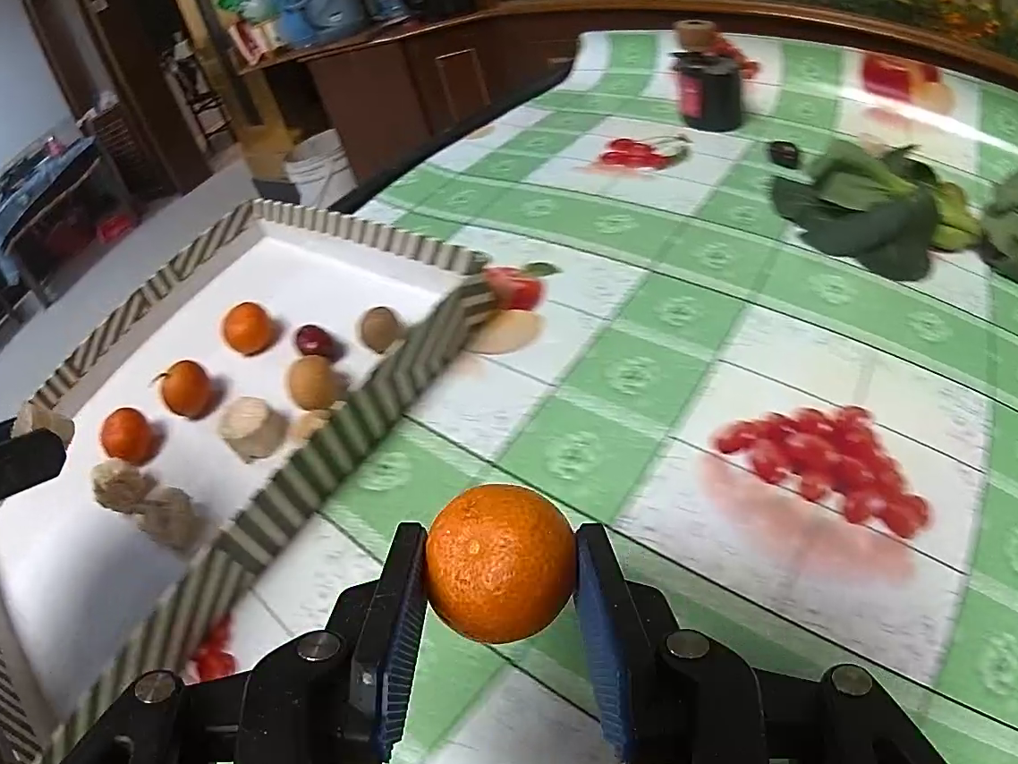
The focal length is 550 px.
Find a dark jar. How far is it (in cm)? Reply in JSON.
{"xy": [708, 90], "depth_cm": 36.6}
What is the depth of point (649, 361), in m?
0.244
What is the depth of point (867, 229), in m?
0.250
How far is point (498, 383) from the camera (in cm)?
25.9
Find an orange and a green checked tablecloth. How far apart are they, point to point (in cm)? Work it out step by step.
Orange: at (500, 563), depth ≈ 10.2 cm
Green checked tablecloth: at (755, 339), depth ≈ 23.8 cm
Difference across the image ≈ 13.7 cm
Depth difference = 23.8 - 10.2 = 13.6 cm
Distance = √(difference across the image² + depth difference²) = √(13.7² + 13.6²) = 19.3 cm
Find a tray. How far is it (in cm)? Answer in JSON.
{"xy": [343, 455], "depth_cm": 23.5}
